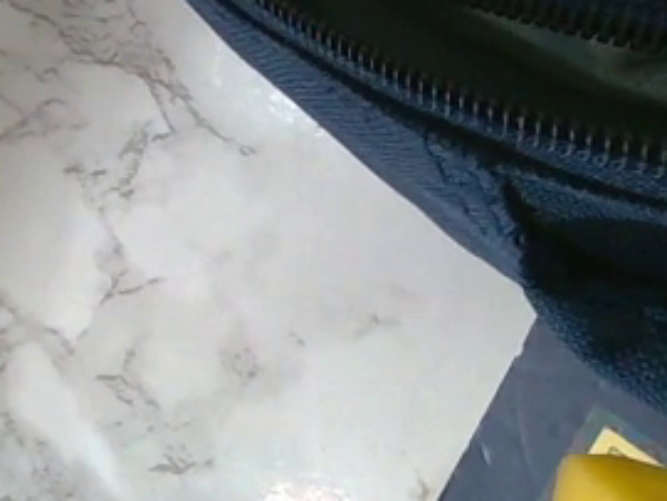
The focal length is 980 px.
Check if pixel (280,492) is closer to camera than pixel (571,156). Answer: No.
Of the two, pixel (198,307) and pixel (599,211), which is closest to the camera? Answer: pixel (599,211)
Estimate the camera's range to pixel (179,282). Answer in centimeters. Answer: 21.0
